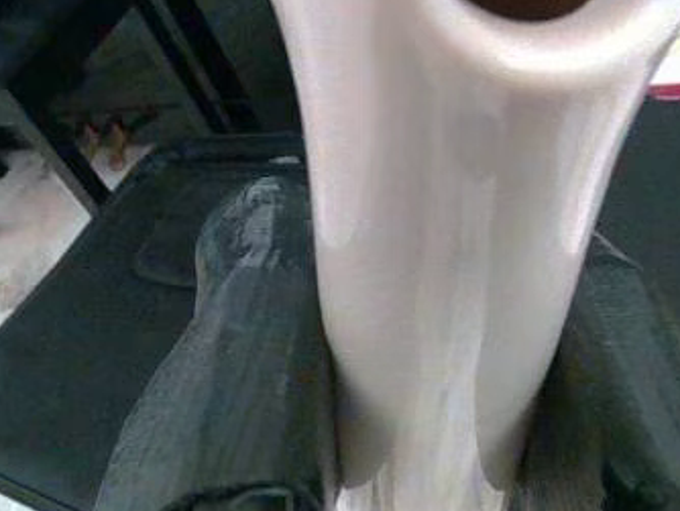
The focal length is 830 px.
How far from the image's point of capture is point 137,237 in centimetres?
100.6

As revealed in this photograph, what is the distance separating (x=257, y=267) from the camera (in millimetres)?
74

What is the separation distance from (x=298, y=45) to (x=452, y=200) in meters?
0.016

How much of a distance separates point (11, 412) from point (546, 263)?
0.904 meters

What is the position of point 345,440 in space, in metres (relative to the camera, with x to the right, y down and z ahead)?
(0.000, 0.017, 0.080)

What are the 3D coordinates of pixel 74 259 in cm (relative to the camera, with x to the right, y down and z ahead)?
(-32.5, 0.3, 101.8)

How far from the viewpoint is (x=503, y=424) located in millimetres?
76

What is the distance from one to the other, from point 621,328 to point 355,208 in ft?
0.083

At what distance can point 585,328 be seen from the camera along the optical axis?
0.069 m

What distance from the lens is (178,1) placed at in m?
1.119

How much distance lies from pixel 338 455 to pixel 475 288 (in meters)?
0.027

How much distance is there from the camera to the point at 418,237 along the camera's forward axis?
5.9 centimetres

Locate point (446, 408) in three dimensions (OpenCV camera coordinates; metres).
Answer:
(0.009, 0.013, 0.072)

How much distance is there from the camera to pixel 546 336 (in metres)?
0.068

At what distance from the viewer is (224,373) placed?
0.064m

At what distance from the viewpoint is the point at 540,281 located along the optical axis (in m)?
0.062
